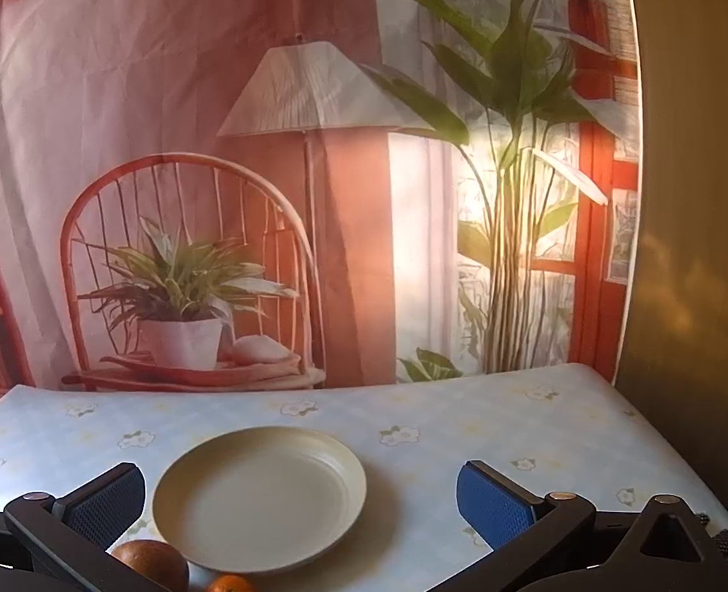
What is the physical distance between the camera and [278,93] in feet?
1.936

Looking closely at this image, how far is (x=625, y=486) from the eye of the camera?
0.399 m

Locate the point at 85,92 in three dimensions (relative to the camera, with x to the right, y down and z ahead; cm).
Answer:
(-38.3, -30.7, 56.5)

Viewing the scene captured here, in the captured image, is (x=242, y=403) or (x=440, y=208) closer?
(x=242, y=403)

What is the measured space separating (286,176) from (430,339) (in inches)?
12.60

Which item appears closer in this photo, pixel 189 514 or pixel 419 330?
pixel 189 514

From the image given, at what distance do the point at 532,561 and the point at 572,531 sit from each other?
0.046 ft

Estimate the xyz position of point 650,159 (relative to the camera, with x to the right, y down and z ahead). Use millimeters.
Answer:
(435, -214, 614)

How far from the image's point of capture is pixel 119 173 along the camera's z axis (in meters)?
0.611

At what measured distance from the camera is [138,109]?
1.910 feet

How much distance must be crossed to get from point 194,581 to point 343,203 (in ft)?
1.621

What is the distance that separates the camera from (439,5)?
1.825 feet

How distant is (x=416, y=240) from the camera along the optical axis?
0.675 meters

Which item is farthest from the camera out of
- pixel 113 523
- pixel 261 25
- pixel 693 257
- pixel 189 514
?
pixel 693 257

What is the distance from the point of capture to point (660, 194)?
622mm

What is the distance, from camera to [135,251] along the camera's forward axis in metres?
0.655

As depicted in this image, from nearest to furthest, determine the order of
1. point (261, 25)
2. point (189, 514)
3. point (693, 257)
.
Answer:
point (189, 514) < point (261, 25) < point (693, 257)

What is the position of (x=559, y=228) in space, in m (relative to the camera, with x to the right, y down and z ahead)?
(0.288, -0.104, 0.668)

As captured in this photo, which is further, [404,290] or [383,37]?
[404,290]

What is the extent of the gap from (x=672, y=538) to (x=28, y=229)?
826 millimetres

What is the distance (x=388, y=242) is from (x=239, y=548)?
1.476ft

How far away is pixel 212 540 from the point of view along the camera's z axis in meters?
0.361

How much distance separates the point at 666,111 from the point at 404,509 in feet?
2.129
